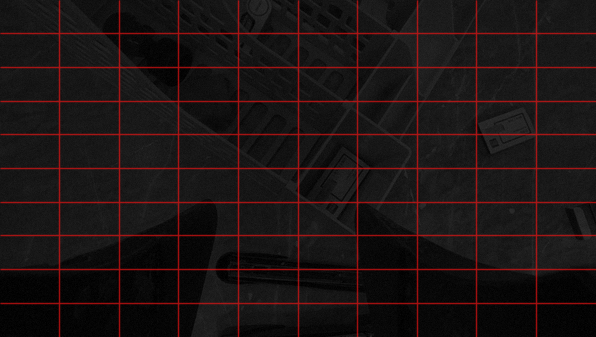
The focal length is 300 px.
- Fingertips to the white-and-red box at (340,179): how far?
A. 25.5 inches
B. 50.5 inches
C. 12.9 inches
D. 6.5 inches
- D
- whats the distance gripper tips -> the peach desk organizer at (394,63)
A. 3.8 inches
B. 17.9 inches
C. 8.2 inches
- C
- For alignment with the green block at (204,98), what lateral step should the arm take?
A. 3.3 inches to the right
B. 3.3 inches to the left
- B
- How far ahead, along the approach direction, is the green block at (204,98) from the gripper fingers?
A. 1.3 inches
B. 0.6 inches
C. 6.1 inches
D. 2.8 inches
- C
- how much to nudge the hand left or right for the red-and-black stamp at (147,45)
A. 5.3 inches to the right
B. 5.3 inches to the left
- B
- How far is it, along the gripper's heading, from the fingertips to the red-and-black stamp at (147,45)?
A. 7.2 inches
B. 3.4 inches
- A
